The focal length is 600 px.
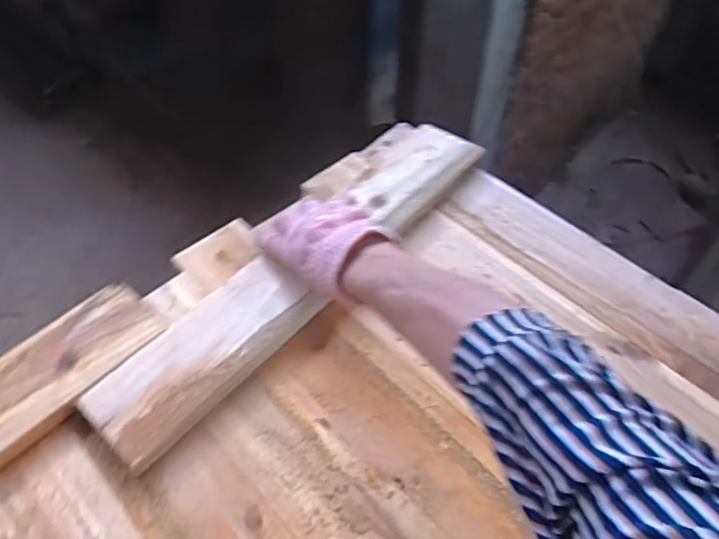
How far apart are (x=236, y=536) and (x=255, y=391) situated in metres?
0.117

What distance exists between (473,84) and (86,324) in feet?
6.370

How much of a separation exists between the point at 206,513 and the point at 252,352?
133 mm

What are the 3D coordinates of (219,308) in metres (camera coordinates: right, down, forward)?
(-0.127, 0.036, 0.542)

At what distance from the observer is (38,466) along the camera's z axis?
0.465 meters

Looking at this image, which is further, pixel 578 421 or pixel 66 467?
pixel 66 467

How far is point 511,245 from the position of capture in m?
0.623

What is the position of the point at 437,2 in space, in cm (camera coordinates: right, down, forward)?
(26.7, -91.6, 206.1)

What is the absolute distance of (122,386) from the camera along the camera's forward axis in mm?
492

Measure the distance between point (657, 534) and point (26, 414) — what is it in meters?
0.457

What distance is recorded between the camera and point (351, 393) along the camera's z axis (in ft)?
1.666

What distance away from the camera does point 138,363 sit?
1.661 ft

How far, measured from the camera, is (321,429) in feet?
1.596

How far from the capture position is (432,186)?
64.0 centimetres

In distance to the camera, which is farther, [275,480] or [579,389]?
[275,480]

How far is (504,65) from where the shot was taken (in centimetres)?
232.9

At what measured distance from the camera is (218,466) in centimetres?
46.5

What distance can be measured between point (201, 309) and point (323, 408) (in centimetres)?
14.5

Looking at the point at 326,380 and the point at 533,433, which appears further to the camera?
the point at 326,380

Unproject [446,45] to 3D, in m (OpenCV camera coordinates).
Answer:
(0.310, -0.799, 2.144)

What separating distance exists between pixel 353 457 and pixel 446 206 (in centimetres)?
30.6

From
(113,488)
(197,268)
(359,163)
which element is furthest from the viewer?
(359,163)

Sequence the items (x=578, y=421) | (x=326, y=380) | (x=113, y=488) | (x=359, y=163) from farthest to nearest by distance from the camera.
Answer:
(x=359, y=163), (x=326, y=380), (x=113, y=488), (x=578, y=421)
